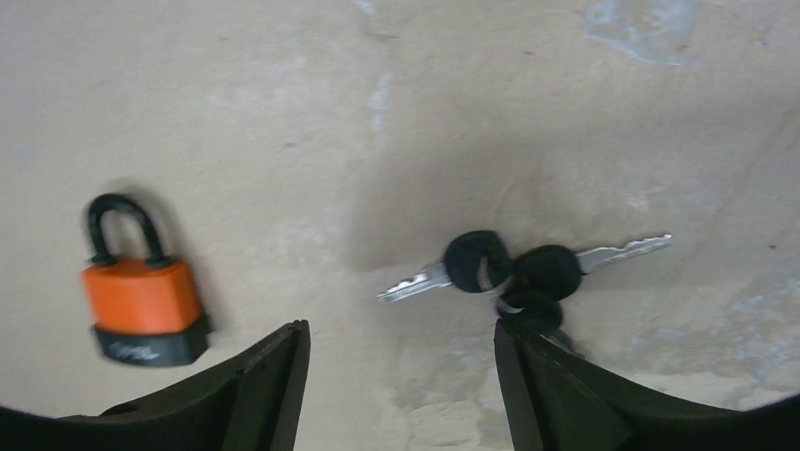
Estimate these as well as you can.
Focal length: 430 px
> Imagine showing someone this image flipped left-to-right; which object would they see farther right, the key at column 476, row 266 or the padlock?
The padlock
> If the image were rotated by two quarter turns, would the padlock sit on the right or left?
Right
